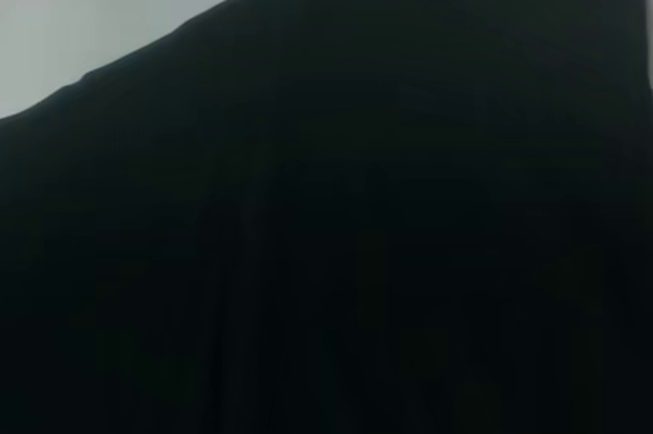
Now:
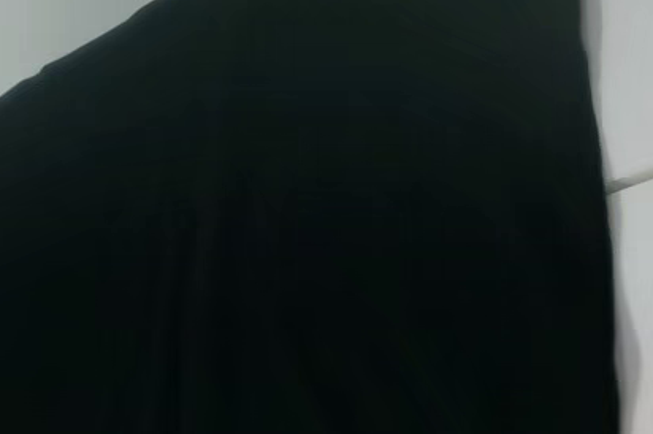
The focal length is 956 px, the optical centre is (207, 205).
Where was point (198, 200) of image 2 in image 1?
[244, 220]
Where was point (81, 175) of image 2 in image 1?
[122, 186]
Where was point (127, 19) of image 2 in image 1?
[172, 31]
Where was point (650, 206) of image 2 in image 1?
out of view
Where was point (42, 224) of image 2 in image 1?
[80, 233]
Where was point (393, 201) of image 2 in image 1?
[449, 234]
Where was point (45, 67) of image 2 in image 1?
[85, 75]
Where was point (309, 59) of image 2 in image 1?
[362, 83]
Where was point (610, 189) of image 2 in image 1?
out of view
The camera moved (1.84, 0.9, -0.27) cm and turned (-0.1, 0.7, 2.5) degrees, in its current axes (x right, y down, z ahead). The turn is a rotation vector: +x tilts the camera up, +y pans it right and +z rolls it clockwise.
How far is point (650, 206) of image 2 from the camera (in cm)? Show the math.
Match in image 1: out of view, so can't triangulate
Estimated depth ~ 35.0 cm
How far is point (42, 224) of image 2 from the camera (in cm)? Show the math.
Match in image 1: (80, 233)
Lens distortion: small
Corrected for the turn = (80, 233) rotated by (0.1, -0.7, -2.5) degrees = (69, 237)
Disparity in x = 69 - 42 = 27 px
Pixels from centre = 69 - 207 = -138 px
Depth = (focal length * move right - pixels from centre * move ahead) / disparity = (956 * 1.84 - (-138) * (-0.27)) / 27 = (1759.04 - 37.26) / 27 = 1721.78 / 27 = 63.8 cm
